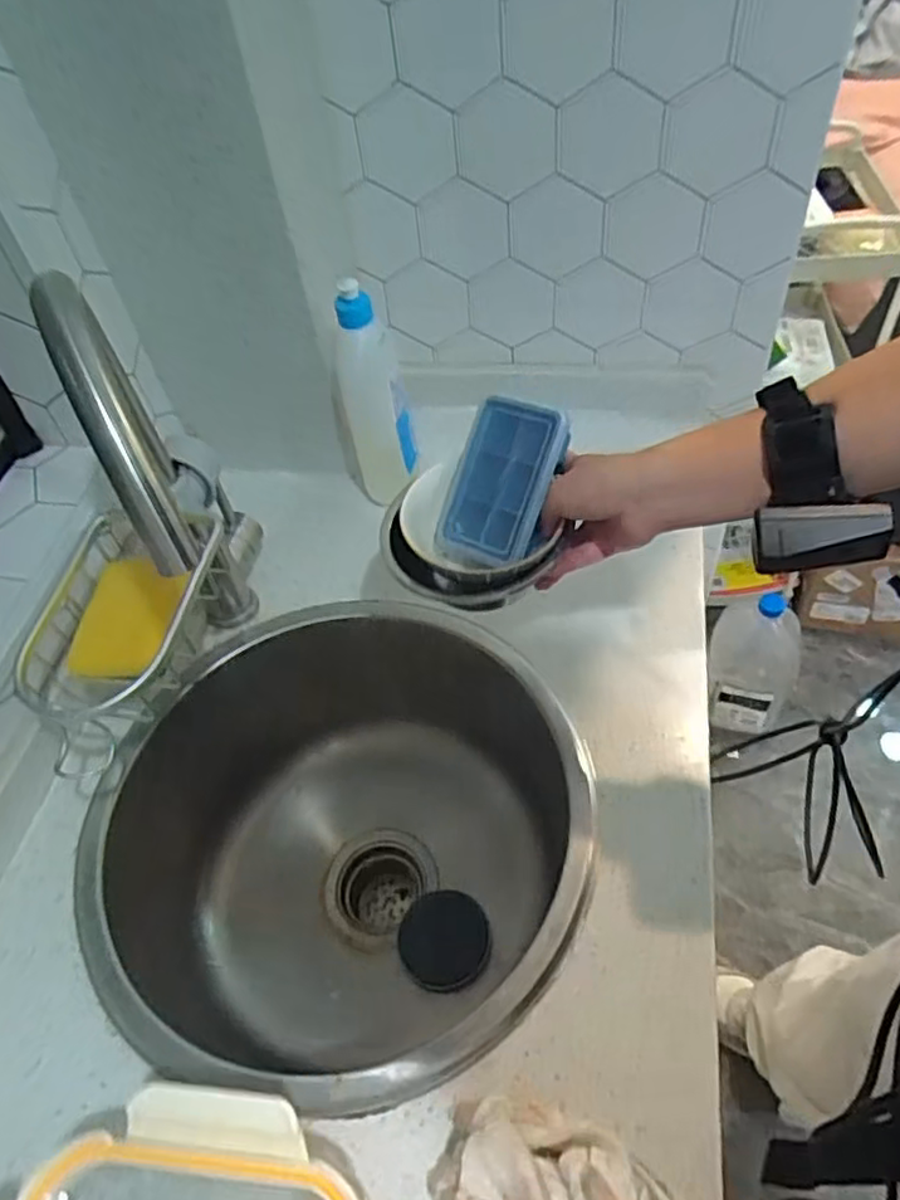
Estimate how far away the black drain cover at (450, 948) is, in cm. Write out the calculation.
Endpoints: (443, 889), (443, 994)
Actual size ≈ 9.4 cm
Apparent size = 994 − 889 = 105 px
Focal length ≈ 780 px
Depth = focal length × actual size ÷ apparent size = 780 × 9.4 ÷ 105 = 69.8 cm
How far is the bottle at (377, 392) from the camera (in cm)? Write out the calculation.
Endpoints: (339, 282), (398, 495)
Actual size ≈ 20.6 cm
Apparent size = √((398 − 339)² + (495 − 282)²) = 221 px
Depth = focal length × actual size ÷ apparent size = 780 × 20.6 ÷ 221 = 72.7 cm
